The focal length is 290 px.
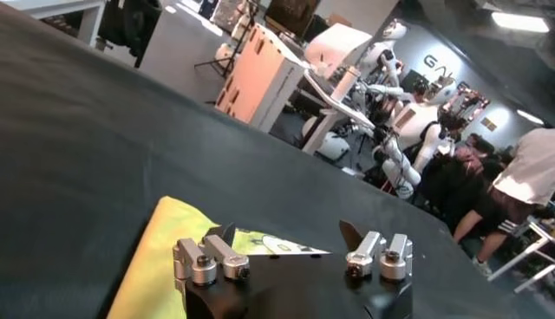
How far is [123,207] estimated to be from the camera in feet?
0.982

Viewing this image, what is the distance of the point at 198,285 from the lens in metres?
0.145

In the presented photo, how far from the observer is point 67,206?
266 millimetres

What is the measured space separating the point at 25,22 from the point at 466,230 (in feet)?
10.893

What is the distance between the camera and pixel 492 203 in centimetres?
259.2

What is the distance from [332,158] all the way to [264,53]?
6.296ft

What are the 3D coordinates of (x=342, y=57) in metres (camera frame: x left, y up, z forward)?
(-0.542, 0.857, 2.376)

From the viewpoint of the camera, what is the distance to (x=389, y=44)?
2.816 meters

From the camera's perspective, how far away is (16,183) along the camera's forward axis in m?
0.256

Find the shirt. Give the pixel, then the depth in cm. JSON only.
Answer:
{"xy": [160, 261], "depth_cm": 25.9}

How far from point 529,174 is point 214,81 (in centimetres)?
312.7

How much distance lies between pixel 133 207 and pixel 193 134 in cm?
20.1

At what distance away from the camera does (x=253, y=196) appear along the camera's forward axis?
445mm

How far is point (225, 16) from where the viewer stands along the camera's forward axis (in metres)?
5.599

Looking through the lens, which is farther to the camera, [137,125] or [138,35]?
[138,35]

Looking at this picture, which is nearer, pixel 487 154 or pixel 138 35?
pixel 138 35

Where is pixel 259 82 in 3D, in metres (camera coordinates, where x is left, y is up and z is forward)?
(0.087, 0.367, 1.352)

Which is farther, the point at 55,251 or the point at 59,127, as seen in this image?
the point at 59,127
